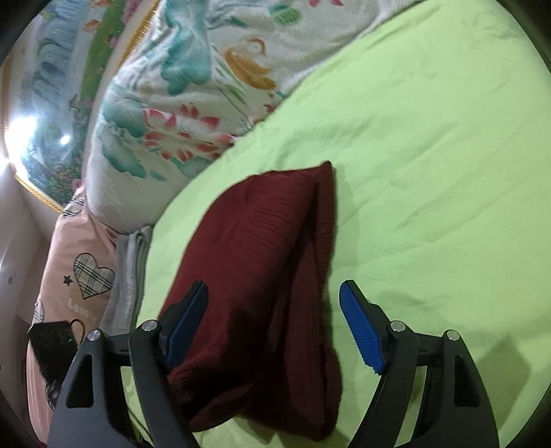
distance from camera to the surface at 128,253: 66.3 centimetres.
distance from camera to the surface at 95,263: 65.7 centimetres.
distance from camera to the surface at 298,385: 11.1 centimetres.
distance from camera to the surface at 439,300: 8.9 centimetres.
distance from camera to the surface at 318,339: 13.0 centimetres.
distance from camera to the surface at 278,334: 13.9 centimetres.
